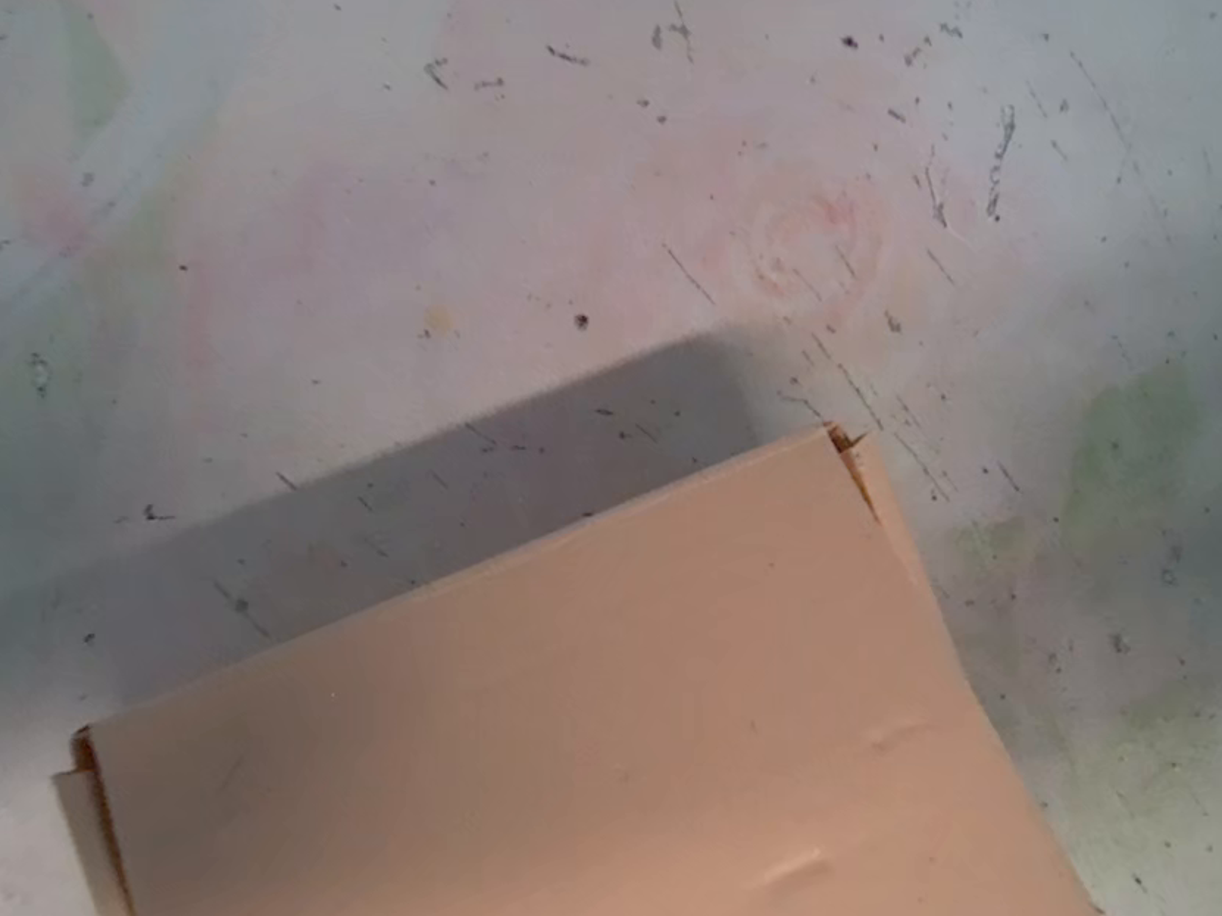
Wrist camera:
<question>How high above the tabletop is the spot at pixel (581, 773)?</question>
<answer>5.3 centimetres</answer>
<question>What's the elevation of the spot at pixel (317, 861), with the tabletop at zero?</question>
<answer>5.1 centimetres</answer>
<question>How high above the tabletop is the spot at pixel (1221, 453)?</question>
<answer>0.0 centimetres</answer>
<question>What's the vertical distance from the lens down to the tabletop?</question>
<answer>21.6 centimetres</answer>
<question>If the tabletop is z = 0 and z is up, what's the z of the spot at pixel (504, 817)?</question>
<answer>5.3 centimetres</answer>
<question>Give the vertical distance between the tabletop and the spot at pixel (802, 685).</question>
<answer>5.4 centimetres</answer>
